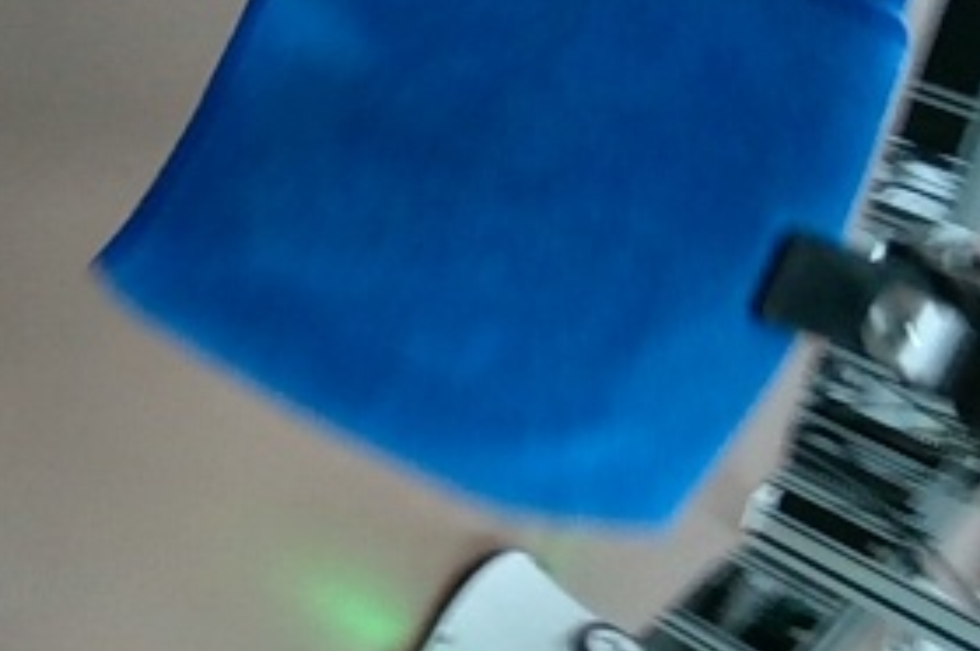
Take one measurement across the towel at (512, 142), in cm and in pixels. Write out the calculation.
Real span ≈ 13.5 cm
Edge pixels: (245, 9), (765, 269)
Span in the image = sqrt((765 - 245)^2 + (269 - 9)^2) = 581 px
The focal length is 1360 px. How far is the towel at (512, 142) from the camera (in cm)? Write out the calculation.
Distance = focal length * real span / span in the image = 1360 * 13.5 / 581 = 31.6 cm
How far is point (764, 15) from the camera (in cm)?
31.1
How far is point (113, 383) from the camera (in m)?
0.609
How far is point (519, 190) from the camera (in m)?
0.317
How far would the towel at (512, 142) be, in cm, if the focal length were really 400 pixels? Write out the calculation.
Distance = focal length * real span / span in the image = 400 * 13.5 / 581 = 9.3 cm
